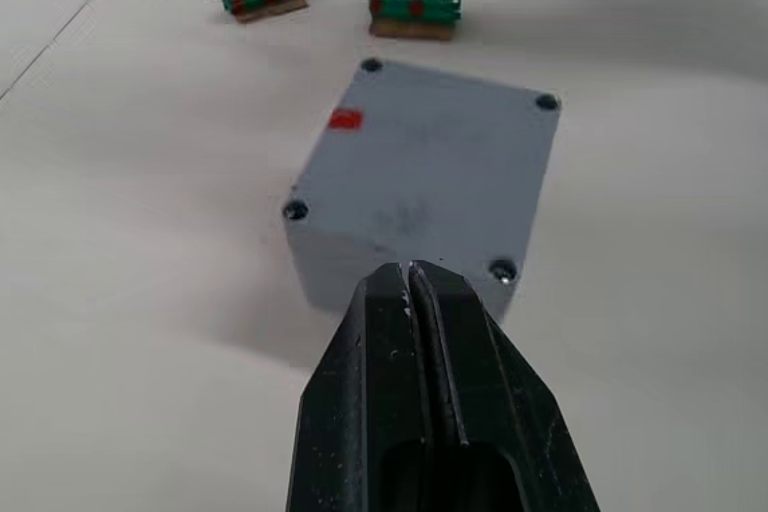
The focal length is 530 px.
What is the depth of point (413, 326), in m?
0.072
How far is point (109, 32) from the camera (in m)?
0.307
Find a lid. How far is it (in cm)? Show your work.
Location: (441, 166)
Opposite edges: (321, 138), (537, 192)
Size in pixels = √((537 − 321)² + (192 − 138)²) = 223 px
True size ≈ 7.0 cm
Depth = focal length × true size ÷ size in pixels = 530 × 7.0 ÷ 223 = 16.6 cm
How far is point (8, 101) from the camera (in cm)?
28.0
